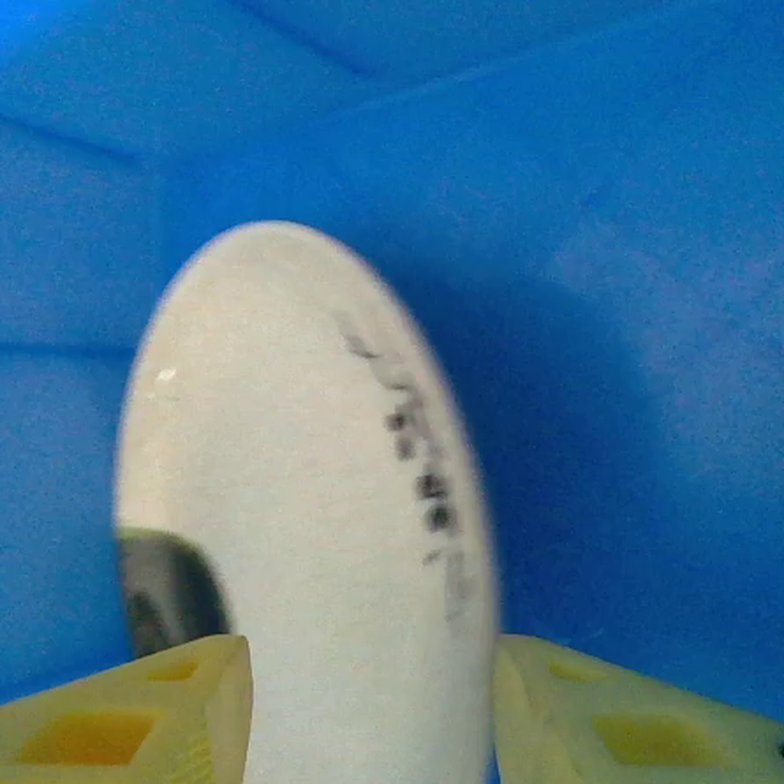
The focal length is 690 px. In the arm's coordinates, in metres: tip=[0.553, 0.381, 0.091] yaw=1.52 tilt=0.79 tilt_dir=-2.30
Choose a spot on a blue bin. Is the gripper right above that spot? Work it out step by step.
Blue bin: at (635, 210)
Where the gripper would land: (555, 587)
Offset right in the picture ≈ 0.016 m
Offset up in the picture ≈ 0.074 m
Picture right, in the arm's axes = (cos(yaw), sin(yaw)) = (cos(1.52), sin(1.52)) = (0.051, 0.999)
Picture up, in the arm's axes = (-sin(yaw), cos(yaw)) = (-0.999, 0.051)
Move = offset right × picture right + offset up × picture up = 0.016 × (0.051, 0.999) + 0.074 × (-0.999, 0.051) = (-0.073, 0.020) m
New position = tip + move = (0.553, 0.381) + (-0.073, 0.020) = (0.480, 0.401) m
Distance to move = √((-0.073)² + 0.020²) = 0.076 m
Lined up (within 0.02 m)? 0.076 ≥ 0.02, so no
